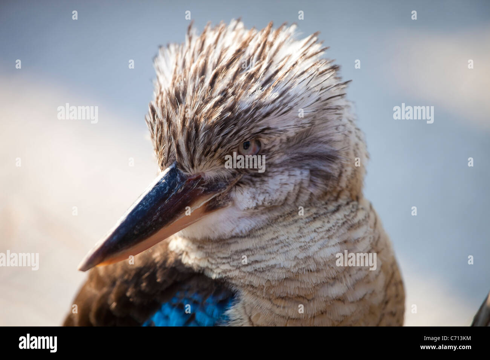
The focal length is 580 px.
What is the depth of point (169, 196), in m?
0.22
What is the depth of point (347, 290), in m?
0.23
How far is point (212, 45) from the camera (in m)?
0.23
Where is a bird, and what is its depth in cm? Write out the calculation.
Position in the image: (242, 208)
Endpoints: (218, 325), (287, 24)
Size in the image = sqrt((287 - 218)^2 + (325 - 24)^2) = 309 px
Actual size: about 12.0 cm
Distance = focal length * actual size / size in the image = 580 * 12.0 / 309 = 22.5 cm
